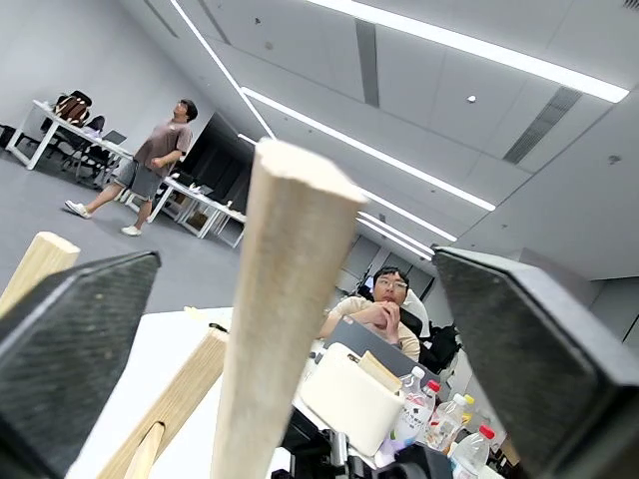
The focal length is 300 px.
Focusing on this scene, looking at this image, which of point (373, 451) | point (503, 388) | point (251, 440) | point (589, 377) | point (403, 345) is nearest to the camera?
point (589, 377)

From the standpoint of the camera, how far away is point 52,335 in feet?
0.21

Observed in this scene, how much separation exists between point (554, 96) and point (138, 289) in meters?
2.81

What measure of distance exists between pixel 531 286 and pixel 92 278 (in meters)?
0.11

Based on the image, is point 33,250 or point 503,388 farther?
point 33,250

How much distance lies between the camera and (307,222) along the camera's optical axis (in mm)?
71

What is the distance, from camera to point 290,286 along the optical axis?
0.255 ft

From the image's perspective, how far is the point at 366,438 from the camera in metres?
0.70

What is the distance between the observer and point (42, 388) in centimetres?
6.3

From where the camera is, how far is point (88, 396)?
0.08 meters

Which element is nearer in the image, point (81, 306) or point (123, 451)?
point (81, 306)

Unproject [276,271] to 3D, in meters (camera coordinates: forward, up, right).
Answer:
(0.076, -0.005, -0.010)

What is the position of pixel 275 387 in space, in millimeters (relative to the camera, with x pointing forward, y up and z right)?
(96, -44, -13)

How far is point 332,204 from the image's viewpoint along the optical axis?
0.227 feet

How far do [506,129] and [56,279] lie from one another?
124.83 inches

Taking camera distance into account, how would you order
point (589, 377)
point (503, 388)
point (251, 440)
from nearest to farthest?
point (589, 377) → point (503, 388) → point (251, 440)

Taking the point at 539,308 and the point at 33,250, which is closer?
the point at 539,308

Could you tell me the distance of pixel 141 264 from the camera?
9.5cm

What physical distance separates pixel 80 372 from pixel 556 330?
108 millimetres

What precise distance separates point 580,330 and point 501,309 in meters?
0.02

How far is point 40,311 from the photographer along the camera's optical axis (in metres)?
0.06

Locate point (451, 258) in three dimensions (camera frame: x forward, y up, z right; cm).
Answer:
(9.4, -0.2, 4.2)

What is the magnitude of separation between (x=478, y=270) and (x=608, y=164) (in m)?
3.13
